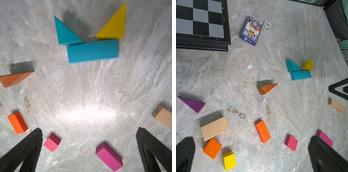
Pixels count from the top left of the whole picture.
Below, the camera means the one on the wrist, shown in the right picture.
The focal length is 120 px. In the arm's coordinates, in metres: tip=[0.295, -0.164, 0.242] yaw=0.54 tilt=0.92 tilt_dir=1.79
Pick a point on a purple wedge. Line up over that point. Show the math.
Purple wedge: at (192, 104)
Going straight down, the gripper lands at: (217, 131)
Offset right in the picture ≈ -0.058 m
Offset up in the picture ≈ 0.052 m
Picture right, in the arm's axes = (cos(yaw), sin(yaw)) = (cos(0.54), sin(0.54)) = (0.858, 0.514)
Picture up, in the arm's axes = (-sin(yaw), cos(yaw)) = (-0.514, 0.858)
Move = offset right × picture right + offset up × picture up = -0.058 × (0.858, 0.514) + 0.052 × (-0.514, 0.858) = (-0.076, 0.015) m
New position = tip + move = (0.295, -0.164) + (-0.076, 0.015) = (0.219, -0.149) m
Distance to move = √((-0.076)² + 0.015²) = 0.077 m
Lined up before moving (within 0.02 m)? 0.077 ≥ 0.02, so no
